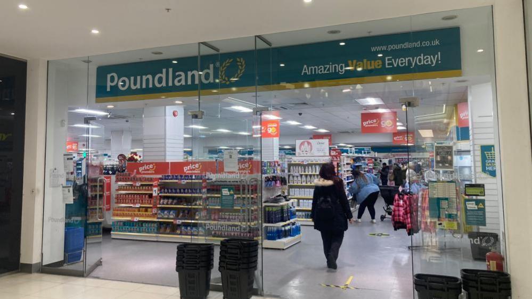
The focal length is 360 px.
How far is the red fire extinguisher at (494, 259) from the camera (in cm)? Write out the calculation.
Edge pixels: (494, 250), (494, 270)
Actual span: about 20.3 cm
Apparent span = 270 - 250 = 20 px
Depth = focal length * actual span / apparent span = 360 * 20.3 / 20 = 365.4 cm
